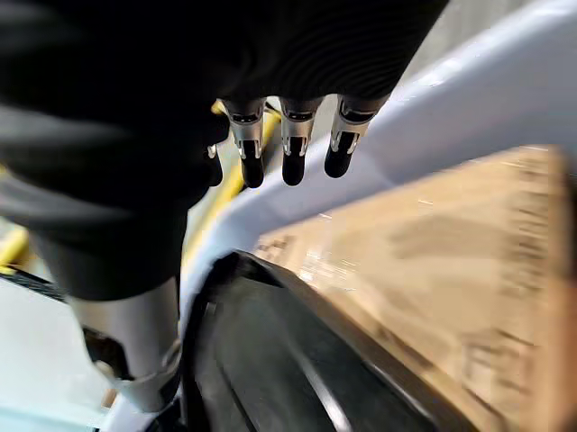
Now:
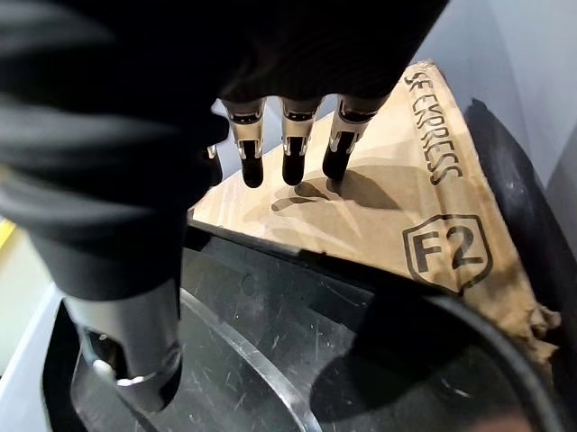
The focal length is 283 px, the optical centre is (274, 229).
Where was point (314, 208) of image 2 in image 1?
[379, 274]
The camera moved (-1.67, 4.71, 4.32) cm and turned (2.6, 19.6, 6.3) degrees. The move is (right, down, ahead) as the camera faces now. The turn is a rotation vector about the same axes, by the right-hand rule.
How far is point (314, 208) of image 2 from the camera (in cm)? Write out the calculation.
In image 1: (379, 274)
Lens distortion: small
Corrected for the turn = (379, 274) rotated by (-2.6, -19.6, -6.3) degrees = (283, 278)
Parallax in y = 278 − 208 = 70 px
Pixels from centre = 278 − 229 = 49 px
Depth = (focal length × move down − pixels from centre × move ahead) ÷ parallax = (283 × 4.71 − 49 × 4.32) ÷ 70 = (1332.93 − 211.68) ÷ 70 = 1121.25 ÷ 70 = 16.0 cm
